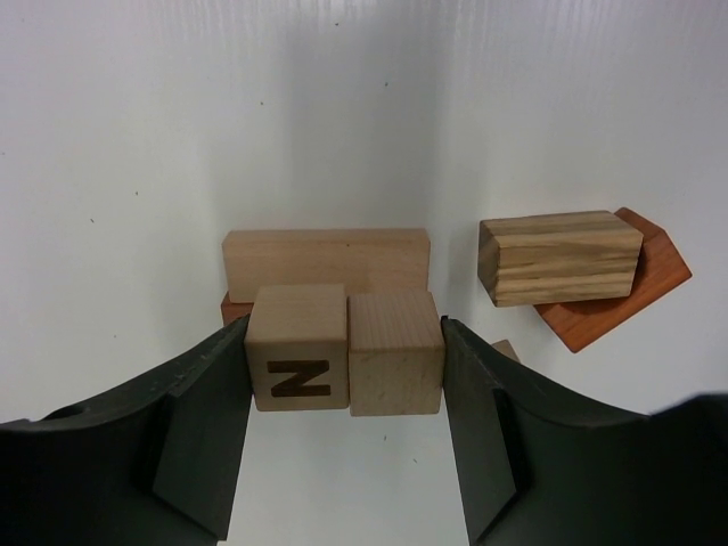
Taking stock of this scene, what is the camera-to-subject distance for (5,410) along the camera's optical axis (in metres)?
0.244

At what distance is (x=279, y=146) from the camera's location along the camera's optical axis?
7.26 inches

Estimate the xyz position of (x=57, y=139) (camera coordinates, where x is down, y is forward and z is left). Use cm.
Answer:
(-5.4, 18.1, 12.4)

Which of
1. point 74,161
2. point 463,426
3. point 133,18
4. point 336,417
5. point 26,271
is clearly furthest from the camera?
point 336,417

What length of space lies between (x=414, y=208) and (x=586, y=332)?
3.71 inches

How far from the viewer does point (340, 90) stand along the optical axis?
6.90 inches

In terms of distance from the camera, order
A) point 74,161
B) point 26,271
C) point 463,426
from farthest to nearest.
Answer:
point 26,271 > point 74,161 > point 463,426

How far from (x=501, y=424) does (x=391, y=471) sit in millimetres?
217

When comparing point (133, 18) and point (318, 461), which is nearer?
point (133, 18)

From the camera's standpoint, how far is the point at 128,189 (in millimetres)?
191

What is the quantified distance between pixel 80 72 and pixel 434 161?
14.2 cm

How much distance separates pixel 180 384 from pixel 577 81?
179mm

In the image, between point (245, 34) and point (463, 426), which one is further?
point (245, 34)

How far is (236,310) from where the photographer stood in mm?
203

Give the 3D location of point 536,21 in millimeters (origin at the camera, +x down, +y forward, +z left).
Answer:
(-95, 166, -65)

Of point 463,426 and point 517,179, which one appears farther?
point 517,179

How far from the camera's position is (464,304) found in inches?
8.75

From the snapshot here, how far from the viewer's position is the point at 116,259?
205 millimetres

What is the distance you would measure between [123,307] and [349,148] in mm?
134

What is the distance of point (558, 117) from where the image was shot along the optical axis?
18.2 centimetres

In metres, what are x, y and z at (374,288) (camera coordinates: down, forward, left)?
(0.007, 0.200, -0.005)

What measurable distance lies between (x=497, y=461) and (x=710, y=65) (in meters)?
0.186

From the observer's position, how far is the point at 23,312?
21.7cm
